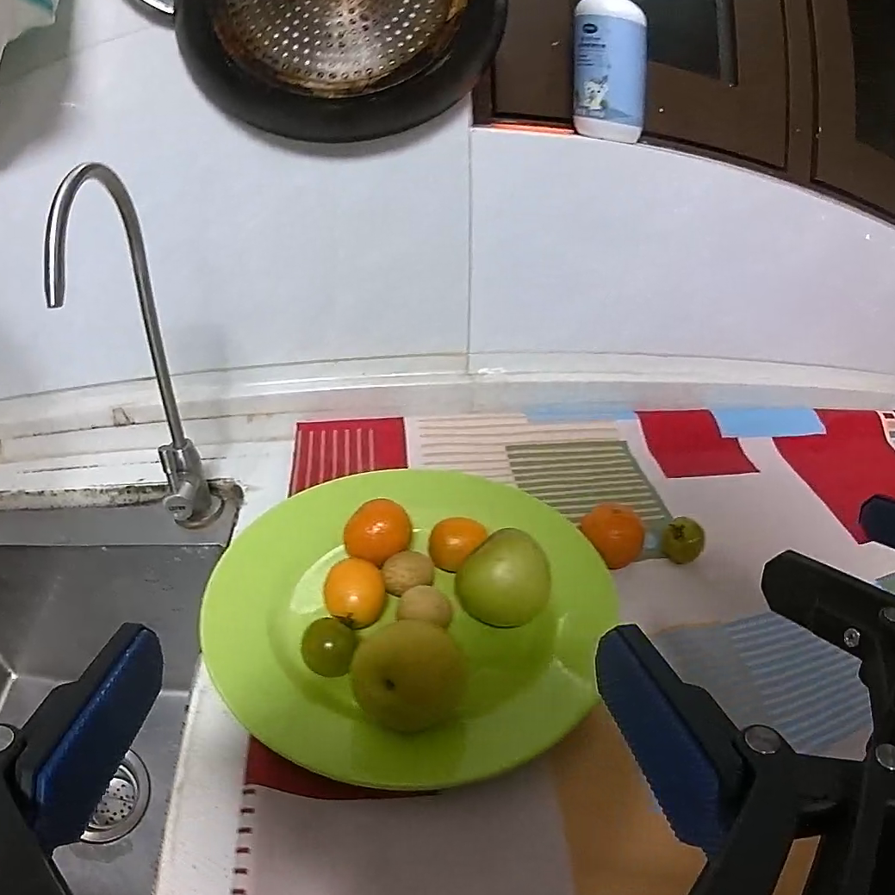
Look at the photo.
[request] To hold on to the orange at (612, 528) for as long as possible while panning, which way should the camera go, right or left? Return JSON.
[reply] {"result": "right"}
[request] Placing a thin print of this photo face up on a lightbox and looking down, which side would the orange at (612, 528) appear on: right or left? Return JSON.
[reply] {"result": "right"}
